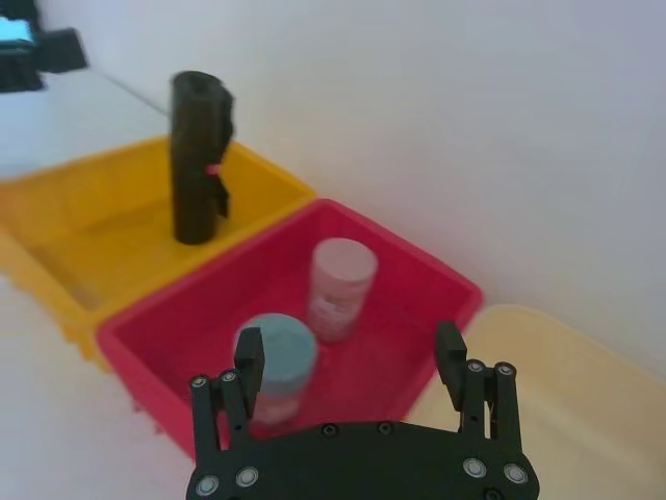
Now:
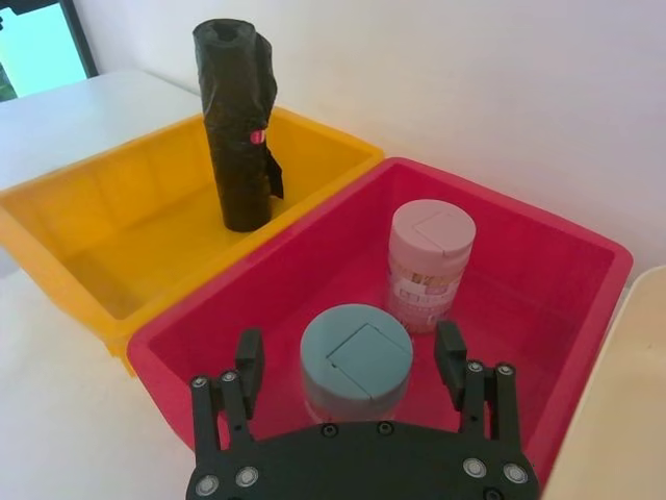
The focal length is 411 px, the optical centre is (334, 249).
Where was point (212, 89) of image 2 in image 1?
[182, 129]
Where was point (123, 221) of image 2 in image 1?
[79, 223]
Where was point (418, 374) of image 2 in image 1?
[323, 372]
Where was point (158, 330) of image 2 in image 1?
[123, 322]
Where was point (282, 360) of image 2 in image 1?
[215, 355]
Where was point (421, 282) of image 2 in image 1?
[332, 302]
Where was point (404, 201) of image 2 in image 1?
[327, 236]
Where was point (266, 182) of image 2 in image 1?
[215, 205]
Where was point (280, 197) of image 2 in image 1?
[226, 217]
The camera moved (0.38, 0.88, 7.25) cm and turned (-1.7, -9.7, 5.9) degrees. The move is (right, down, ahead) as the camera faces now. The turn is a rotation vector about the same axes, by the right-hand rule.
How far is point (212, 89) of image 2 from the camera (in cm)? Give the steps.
Same point in image 1: (182, 129)
Lens distortion: small
With the camera's turn undone = (182, 129) rotated by (1.7, 9.7, -5.9) degrees = (245, 134)
Parallax in y = 134 − 89 = 45 px
Pixels from centre = 134 − 249 = -115 px
Depth = (focal length × move down − pixels from centre × move ahead) / parallax = (411 × 0.88 − (-115) × 7.25) / 45 = (361.68 − (-833.75)) / 45 = 1195.43 / 45 = 26.6 cm
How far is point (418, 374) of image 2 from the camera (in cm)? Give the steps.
Same point in image 1: (323, 372)
Lens distortion: small
With the camera's turn undone = (323, 372) rotated by (1.7, 9.7, -5.9) degrees = (405, 357)
Parallax in y = 357 − 374 = -17 px
Pixels from centre = 357 − 249 = 108 px
Depth = (focal length × move down − pixels from centre × move ahead) / parallax = (411 × 0.88 − 108 × 7.25) / (-17) = (361.68 − 783) / (-17) = -421.32 / (-17) = 24.8 cm
